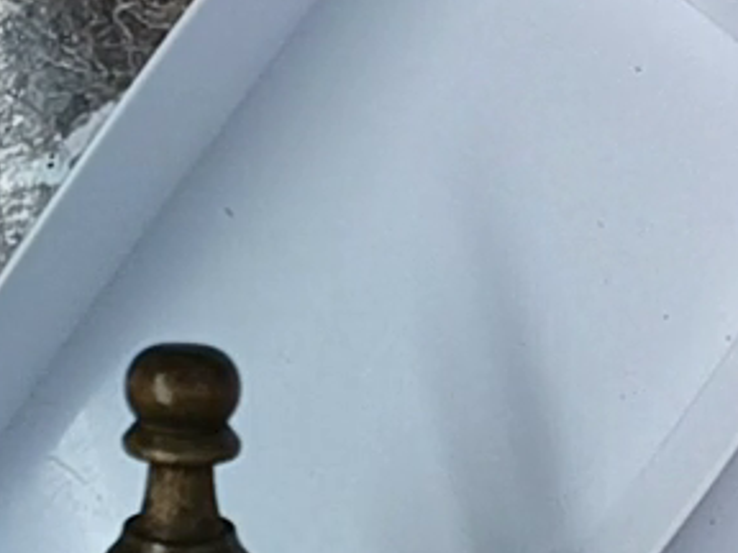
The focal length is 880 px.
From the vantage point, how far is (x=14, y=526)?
0.155m

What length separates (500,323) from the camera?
153 mm

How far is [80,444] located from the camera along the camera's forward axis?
156 mm

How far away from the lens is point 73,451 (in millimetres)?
156

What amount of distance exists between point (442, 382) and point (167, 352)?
0.273 ft

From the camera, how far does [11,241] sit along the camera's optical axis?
16.4 centimetres

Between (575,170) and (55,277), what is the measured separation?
0.303 ft

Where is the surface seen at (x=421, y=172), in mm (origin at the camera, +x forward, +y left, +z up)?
(157, -10, 18)

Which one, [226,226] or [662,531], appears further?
[226,226]

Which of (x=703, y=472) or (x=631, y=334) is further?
(x=631, y=334)

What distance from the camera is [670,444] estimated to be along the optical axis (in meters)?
0.147

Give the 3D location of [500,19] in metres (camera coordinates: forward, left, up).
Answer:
(0.160, -0.026, 0.048)

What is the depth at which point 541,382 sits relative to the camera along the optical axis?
15.1 cm

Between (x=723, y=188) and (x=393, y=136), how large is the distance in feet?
0.202

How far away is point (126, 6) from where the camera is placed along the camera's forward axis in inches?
6.63

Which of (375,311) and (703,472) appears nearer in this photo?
(703,472)

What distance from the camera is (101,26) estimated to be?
6.62 inches

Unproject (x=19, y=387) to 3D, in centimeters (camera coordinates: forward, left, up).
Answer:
(15.1, 6.4, -2.0)

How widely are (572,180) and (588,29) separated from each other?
2.9 centimetres
